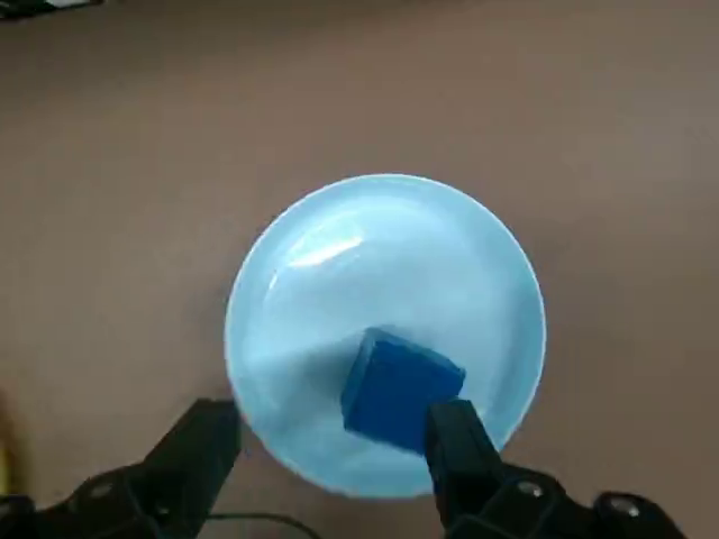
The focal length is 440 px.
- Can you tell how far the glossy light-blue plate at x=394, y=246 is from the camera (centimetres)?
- About 26.5 centimetres.
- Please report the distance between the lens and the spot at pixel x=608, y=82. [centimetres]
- Maybe 28.9 centimetres.
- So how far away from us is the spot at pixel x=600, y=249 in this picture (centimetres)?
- Maybe 28.6 centimetres.
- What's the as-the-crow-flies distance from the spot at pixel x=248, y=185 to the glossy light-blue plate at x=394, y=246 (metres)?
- About 0.095 metres apart.
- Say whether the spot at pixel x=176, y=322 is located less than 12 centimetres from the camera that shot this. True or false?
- false
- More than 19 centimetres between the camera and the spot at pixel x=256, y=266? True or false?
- true
